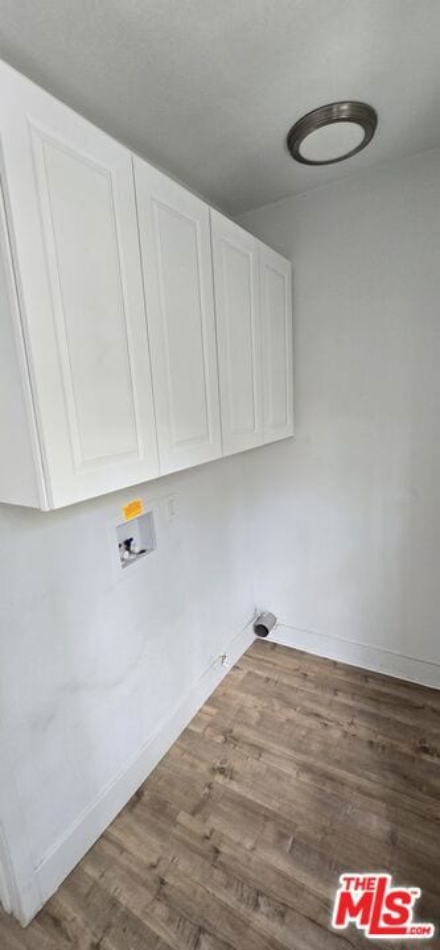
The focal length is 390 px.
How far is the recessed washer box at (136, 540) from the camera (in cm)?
157.3
